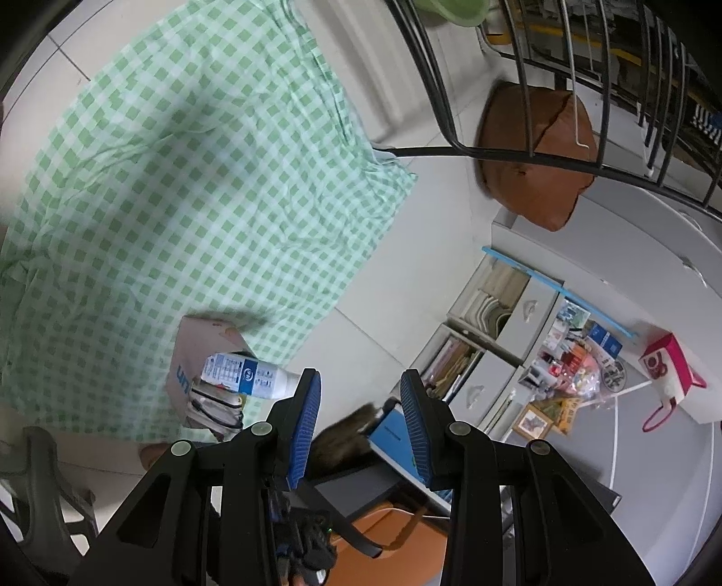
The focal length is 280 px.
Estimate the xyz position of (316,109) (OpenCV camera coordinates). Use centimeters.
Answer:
(-7.3, -31.9, 37.8)

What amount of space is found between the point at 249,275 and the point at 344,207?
0.224m

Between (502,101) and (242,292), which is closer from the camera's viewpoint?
(242,292)

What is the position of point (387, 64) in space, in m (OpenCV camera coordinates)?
(0.056, -0.485, 0.415)

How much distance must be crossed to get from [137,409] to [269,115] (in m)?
0.536

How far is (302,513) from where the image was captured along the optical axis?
0.772 feet

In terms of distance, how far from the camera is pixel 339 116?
414mm

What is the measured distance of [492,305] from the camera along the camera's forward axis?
1231mm

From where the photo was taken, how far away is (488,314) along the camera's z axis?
3.993 feet

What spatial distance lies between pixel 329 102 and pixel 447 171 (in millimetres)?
510

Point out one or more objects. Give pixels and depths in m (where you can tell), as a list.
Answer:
- green-checked tablecloth [190, 189]: 0.313 m
- blue label [246, 377]: 0.346 m
- black wire rack [533, 153]
- pale tiled floor [361, 352]: 0.938 m
- cardboard box [194, 356]: 0.357 m

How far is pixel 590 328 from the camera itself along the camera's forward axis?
1.105m

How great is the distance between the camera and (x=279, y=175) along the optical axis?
40.5 cm

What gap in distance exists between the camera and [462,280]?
51.87 inches

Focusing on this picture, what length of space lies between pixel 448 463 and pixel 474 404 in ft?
3.792

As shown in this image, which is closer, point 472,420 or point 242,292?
point 242,292

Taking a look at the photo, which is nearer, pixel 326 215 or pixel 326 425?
pixel 326 215

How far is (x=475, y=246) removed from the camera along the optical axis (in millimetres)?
1241
